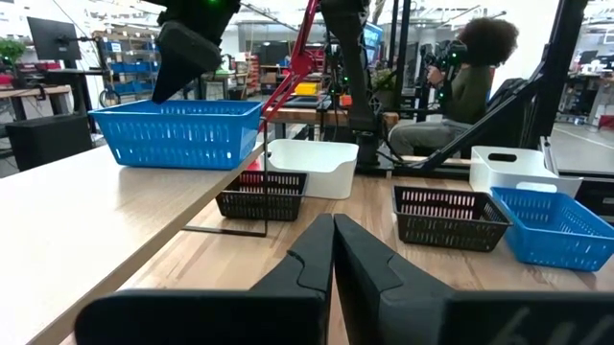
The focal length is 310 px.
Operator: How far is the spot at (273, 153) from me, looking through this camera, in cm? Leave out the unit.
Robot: 73.3
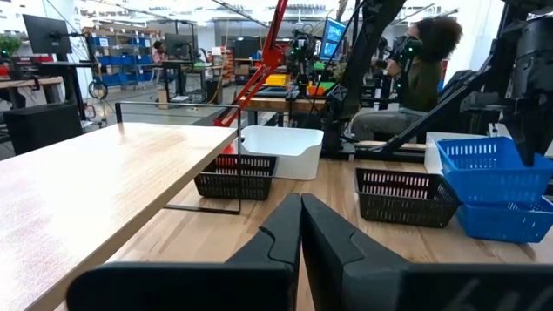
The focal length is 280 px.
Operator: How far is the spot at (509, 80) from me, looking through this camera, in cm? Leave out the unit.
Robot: 62.6
